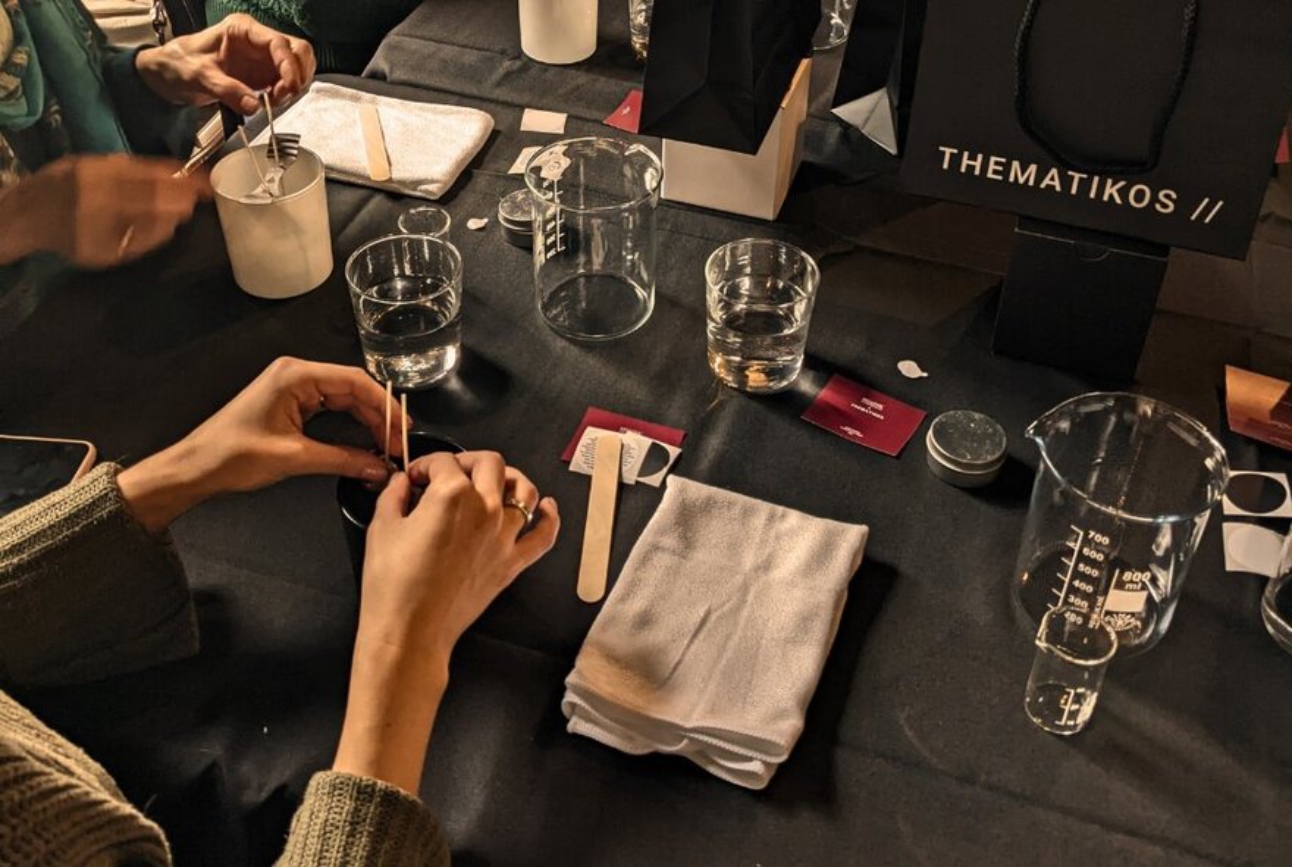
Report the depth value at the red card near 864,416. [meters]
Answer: 1.189 meters
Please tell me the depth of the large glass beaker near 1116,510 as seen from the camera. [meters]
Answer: 0.993 meters
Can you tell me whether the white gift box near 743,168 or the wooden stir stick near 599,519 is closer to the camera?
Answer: The wooden stir stick
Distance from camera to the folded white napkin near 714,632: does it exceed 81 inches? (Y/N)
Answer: N
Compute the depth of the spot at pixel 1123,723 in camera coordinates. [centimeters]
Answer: 102.5 centimeters
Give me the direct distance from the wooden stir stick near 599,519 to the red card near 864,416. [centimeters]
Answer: 18.1 centimeters
